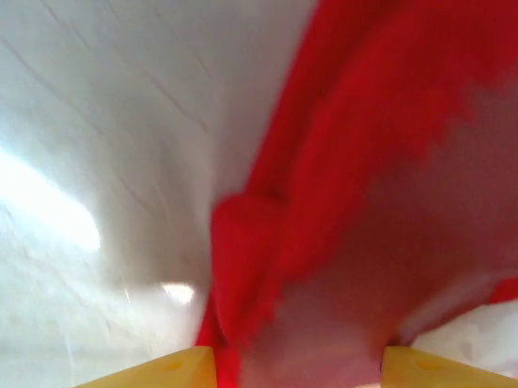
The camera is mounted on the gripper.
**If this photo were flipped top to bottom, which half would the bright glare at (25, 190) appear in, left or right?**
left

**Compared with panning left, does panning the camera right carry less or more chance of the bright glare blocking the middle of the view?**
less

